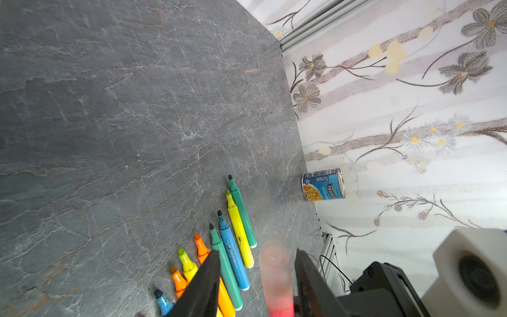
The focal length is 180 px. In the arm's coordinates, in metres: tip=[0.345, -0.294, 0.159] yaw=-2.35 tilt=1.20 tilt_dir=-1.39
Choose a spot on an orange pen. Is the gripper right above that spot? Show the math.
Orange pen: pixel (226, 306)
Going straight down, the gripper lands at: (132, 250)
Error right in the picture ≈ 0.122 m
Error up in the picture ≈ -0.067 m
Picture right, in the arm's axes = (cos(yaw), sin(yaw)) = (cos(-2.35), sin(-2.35)) = (-0.703, -0.711)
Picture up, in the arm's axes = (-sin(yaw), cos(yaw)) = (0.711, -0.703)
Move = error right × picture right + error up × picture up = 0.122 × (-0.703, -0.711) + (-0.067) × (0.711, -0.703) = (-0.133, -0.040) m
New position = tip + move = (0.345, -0.294) + (-0.133, -0.040) = (0.212, -0.334) m
Length of the move = √((-0.133)² + (-0.040)²) = 0.139 m
Lined up (within 0.02 m)? 0.139 ≥ 0.02, so no
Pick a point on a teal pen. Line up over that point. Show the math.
Teal pen: pixel (235, 190)
Going straight down, the gripper lands at: (132, 250)
Error right in the picture ≈ 0.125 m
Error up in the picture ≈ 0.076 m
Picture right, in the arm's axes = (cos(yaw), sin(yaw)) = (cos(-2.35), sin(-2.35)) = (-0.703, -0.711)
Picture up, in the arm's axes = (-sin(yaw), cos(yaw)) = (0.711, -0.703)
Move = error right × picture right + error up × picture up = 0.125 × (-0.703, -0.711) + 0.076 × (0.711, -0.703) = (-0.034, -0.142) m
New position = tip + move = (0.345, -0.294) + (-0.034, -0.142) = (0.311, -0.436) m
Length of the move = √((-0.034)² + (-0.142)²) = 0.146 m
Lined up already (within 0.02 m)? 0.146 ≥ 0.02, so no
